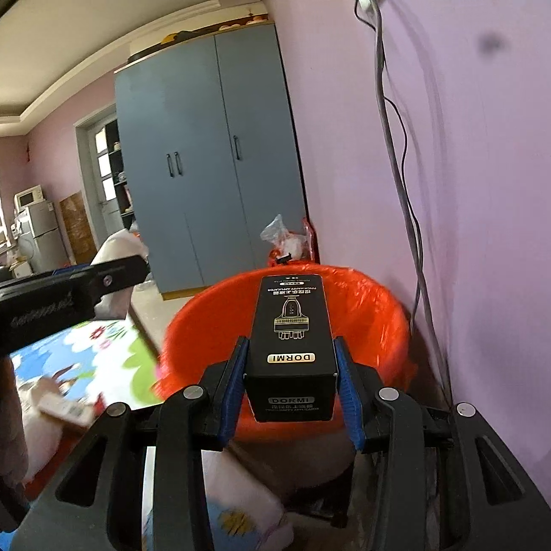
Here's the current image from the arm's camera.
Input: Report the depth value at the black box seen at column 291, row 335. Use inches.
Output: It's about 4.6 inches away.
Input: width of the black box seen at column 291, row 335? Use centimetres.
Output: Around 3.7 centimetres, I'd say.
